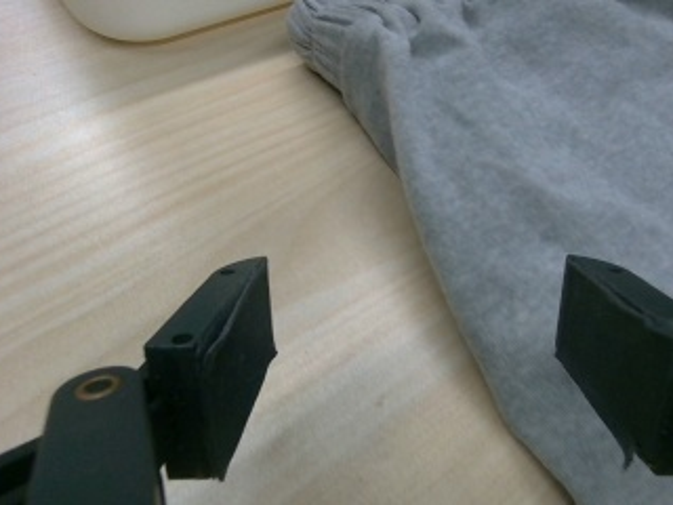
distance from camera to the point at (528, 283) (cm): 13.1
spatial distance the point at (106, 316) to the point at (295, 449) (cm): 7.2
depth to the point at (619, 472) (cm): 9.8
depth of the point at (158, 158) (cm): 18.5
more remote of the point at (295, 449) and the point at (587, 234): point at (587, 234)
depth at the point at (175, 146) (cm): 18.9
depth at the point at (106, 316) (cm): 14.8
